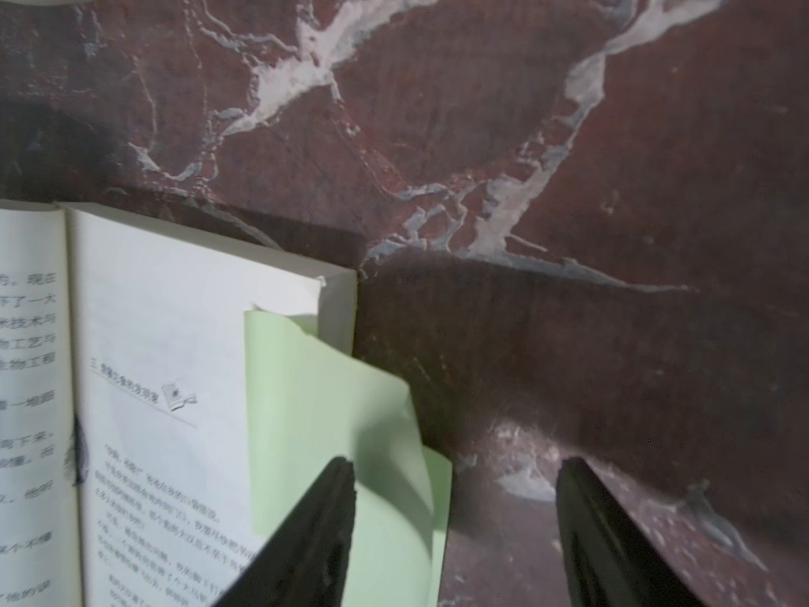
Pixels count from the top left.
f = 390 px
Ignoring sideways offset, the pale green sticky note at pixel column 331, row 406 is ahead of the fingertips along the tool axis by 1.7 cm.
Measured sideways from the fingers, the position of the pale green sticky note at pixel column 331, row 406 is 3.5 cm left.
